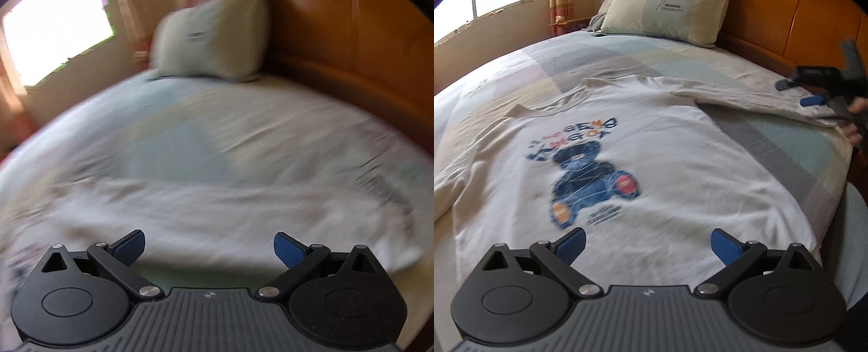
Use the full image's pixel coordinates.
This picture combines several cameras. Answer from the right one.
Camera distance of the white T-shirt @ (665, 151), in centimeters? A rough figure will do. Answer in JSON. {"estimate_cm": 26}
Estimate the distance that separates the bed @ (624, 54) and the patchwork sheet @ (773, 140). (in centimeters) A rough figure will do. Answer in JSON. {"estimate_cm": 51}
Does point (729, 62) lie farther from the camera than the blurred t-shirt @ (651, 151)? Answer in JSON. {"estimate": true}
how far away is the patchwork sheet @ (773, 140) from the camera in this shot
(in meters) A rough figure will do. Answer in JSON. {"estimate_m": 0.30}
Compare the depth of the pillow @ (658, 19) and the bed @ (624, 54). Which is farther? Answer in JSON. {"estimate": "pillow"}
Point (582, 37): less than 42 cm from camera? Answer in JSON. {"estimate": false}
